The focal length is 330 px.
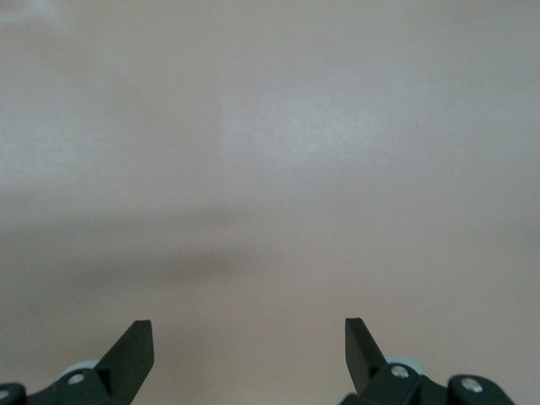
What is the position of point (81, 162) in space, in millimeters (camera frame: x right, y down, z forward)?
(-360, -78, 613)

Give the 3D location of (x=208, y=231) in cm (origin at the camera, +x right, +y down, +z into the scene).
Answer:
(-12.2, 5.4, 63.5)

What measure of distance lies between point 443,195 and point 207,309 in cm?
51.8

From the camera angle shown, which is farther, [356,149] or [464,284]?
[464,284]

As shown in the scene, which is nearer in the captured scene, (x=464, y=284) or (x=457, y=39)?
(x=457, y=39)

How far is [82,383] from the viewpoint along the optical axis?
0.101 m

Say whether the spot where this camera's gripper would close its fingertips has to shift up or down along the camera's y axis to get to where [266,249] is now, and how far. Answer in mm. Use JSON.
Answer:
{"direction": "down", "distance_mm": 29}

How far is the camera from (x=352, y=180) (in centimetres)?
62.5

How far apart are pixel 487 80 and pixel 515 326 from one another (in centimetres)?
50.2

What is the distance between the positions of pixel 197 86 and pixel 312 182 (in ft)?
0.911

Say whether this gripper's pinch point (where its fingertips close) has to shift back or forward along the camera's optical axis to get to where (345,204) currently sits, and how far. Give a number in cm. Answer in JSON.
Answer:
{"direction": "forward", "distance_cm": 46.7}

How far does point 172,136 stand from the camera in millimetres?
609

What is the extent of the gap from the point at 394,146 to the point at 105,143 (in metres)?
0.546

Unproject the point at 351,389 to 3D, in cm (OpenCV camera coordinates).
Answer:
(16.8, 39.2, 68.4)

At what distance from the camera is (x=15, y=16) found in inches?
22.69

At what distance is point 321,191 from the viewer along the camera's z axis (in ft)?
2.058

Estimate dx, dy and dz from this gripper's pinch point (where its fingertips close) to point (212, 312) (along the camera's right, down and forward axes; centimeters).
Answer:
(-11.0, 16.0, 49.3)

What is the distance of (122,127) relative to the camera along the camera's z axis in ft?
1.986

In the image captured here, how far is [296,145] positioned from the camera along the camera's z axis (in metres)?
0.615

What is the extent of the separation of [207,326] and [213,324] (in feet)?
0.044

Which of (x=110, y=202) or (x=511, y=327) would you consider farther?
(x=511, y=327)

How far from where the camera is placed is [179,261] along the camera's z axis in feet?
2.104

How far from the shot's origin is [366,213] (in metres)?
0.634

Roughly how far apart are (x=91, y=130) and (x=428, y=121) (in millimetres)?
632

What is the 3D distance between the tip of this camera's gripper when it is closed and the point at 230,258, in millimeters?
486
